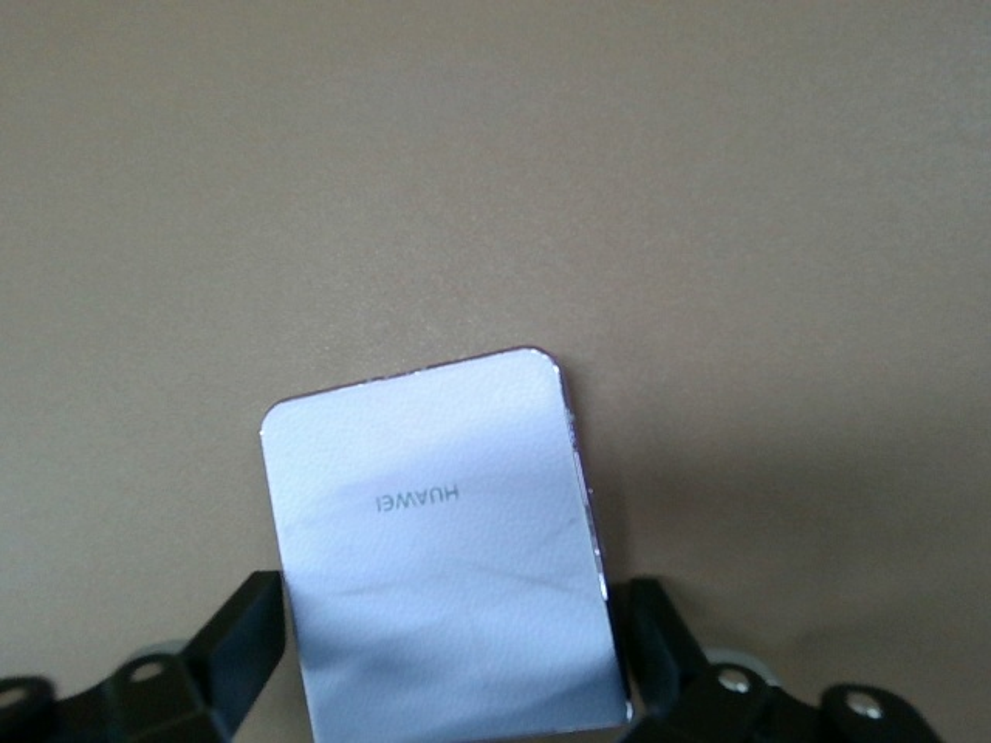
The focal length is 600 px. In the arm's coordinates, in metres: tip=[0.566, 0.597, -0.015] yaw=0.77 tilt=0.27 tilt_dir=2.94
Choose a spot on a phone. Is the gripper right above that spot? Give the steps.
Phone: pixel (443, 565)
Where the gripper would land: (460, 591)
Error right in the picture: about 0.003 m
Error up in the picture: about 0.013 m
Picture right, in the arm's axes = (cos(yaw), sin(yaw)) = (cos(0.77), sin(0.77)) = (0.718, 0.696)
Picture up, in the arm's axes = (-sin(yaw), cos(yaw)) = (-0.696, 0.718)
Move = error right * picture right + error up * picture up = 0.003 * (0.718, 0.696) + 0.013 * (-0.696, 0.718) = (-0.007, 0.011) m
Goal = tip + move = (0.566, 0.597) + (-0.007, 0.011) = (0.559, 0.608) m
Distance to move = sqrt((-0.007)^2 + 0.011^2) = 0.013 m
Lined up (within 0.02 m)? 0.013 < 0.02, so yes
